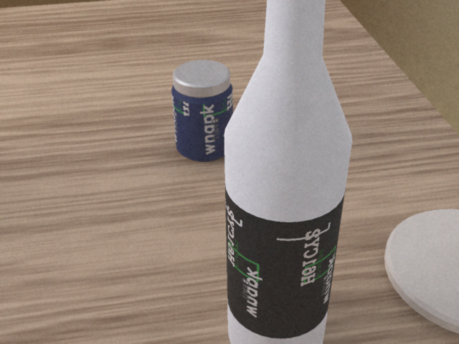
So how far away from us is the jar at <201, 109> in this picture, in centimeters? Answer in JSON. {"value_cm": 59}
farther from camera: the surface at <401, 59> than the surface at <310, 224>? Answer in JSON. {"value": true}
Judge whether the surface at <201, 76> lies more than 40 cm away from the camera. Answer in JSON. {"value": true}
Give me the difference in range between the surface at <436, 241> and the surface at <272, 105>, the first being farther. Report lengths in centimeters. Answer in JSON. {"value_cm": 21}
In three-dimensional space, how far apart are the surface at <201, 76> and the jar at <201, 109>, in centimeters? Answer in JSON. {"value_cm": 3}
